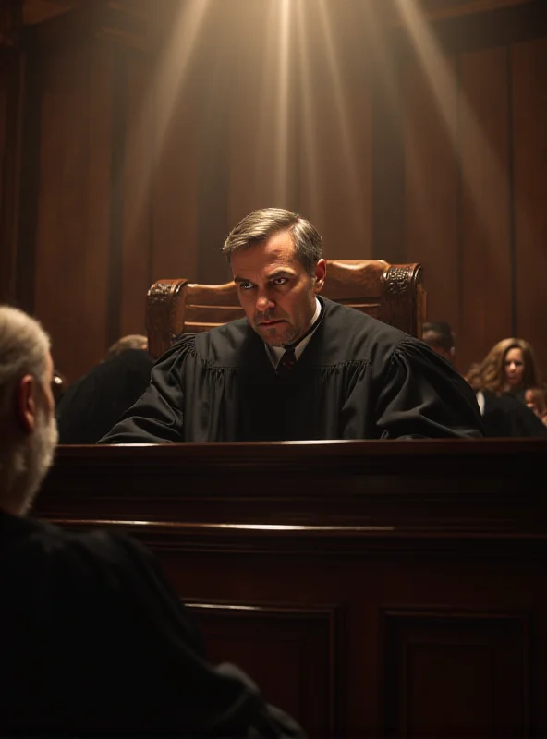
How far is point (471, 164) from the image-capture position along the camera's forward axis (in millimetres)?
7676

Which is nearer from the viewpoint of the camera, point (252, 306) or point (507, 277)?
point (252, 306)

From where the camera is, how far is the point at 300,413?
10.6 feet

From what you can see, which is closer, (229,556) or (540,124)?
(229,556)

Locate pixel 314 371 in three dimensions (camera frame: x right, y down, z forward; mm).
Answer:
(156, 9, 3314)

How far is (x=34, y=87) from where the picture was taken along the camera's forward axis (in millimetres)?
8383

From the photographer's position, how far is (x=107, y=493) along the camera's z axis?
2.08m

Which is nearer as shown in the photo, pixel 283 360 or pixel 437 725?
pixel 437 725

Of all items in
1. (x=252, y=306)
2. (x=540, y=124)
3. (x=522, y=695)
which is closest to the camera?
(x=522, y=695)

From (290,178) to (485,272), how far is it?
1993 millimetres

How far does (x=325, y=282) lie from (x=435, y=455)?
7.03 feet

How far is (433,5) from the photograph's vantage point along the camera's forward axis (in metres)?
7.50

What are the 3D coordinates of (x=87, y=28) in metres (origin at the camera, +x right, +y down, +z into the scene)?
(-1.74, -3.19, 8.13)

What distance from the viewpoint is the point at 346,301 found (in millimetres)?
3896

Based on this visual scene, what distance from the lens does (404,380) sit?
316 cm

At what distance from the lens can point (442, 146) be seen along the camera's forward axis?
305 inches

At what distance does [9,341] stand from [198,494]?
2.55ft

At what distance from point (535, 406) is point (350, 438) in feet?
10.8

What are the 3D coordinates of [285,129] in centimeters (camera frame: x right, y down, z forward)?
(12, -223, 810)

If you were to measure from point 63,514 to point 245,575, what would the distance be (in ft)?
1.68

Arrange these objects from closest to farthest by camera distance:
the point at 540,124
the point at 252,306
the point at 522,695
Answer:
the point at 522,695, the point at 252,306, the point at 540,124

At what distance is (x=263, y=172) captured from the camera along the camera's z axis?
8.15 metres

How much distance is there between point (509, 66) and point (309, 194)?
206 centimetres
